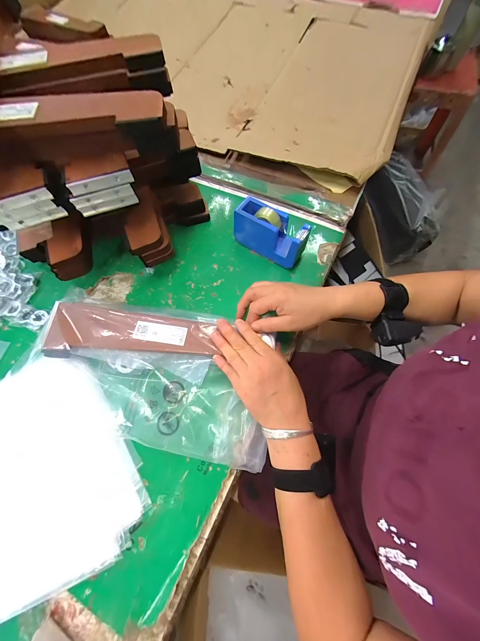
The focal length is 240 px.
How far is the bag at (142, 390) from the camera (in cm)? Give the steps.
Endpoints: (30, 357), (247, 411)
Real size ~ 34.1 cm
Size in pixels = sqrt((247 - 30)**2 + (411 - 357)**2) = 224 px
Depth = focal length * real size / size in pixels = 240 * 34.1 / 224 = 36.5 cm
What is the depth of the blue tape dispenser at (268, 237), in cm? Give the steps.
Endpoints: (233, 212), (305, 248)
Real size ~ 14.2 cm
Size in pixels = sqrt((305 - 233)**2 + (248 - 212)**2) = 80 px
Depth = focal length * real size / size in pixels = 240 * 14.2 / 80 = 42.6 cm
